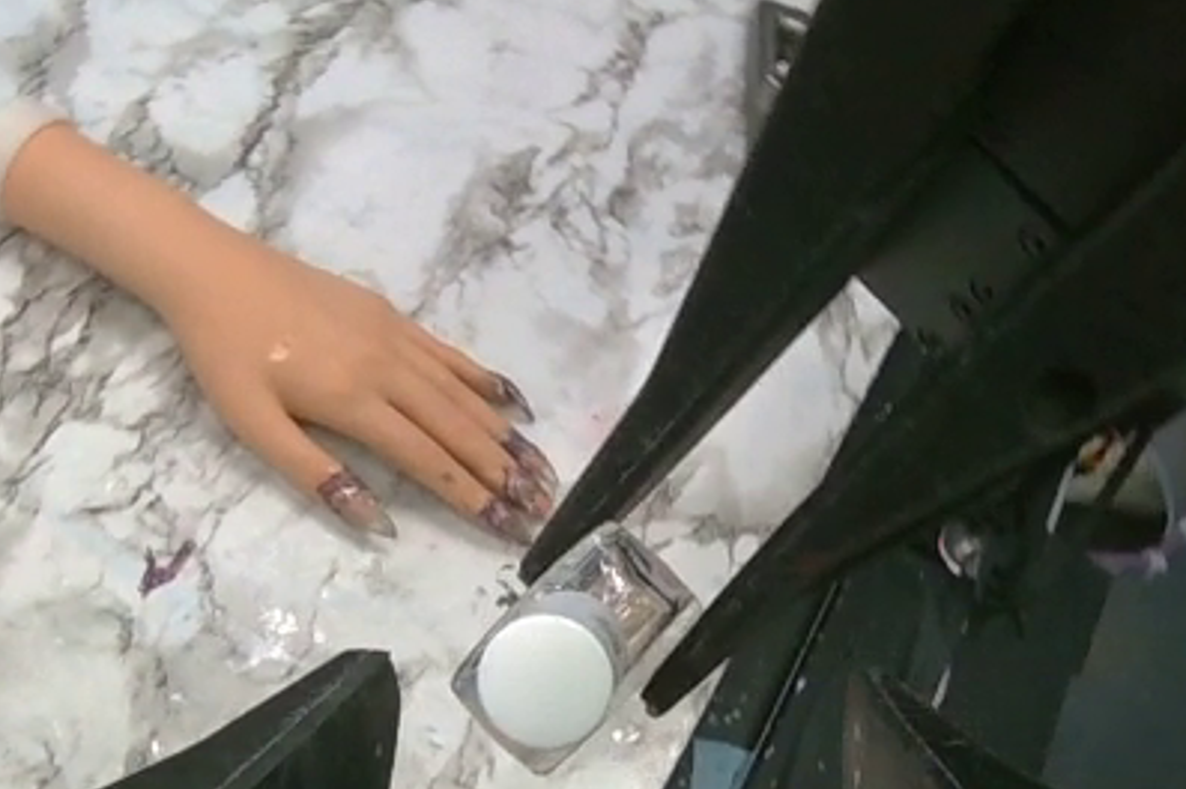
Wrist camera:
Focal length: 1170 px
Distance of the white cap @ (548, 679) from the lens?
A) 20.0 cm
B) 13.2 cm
B
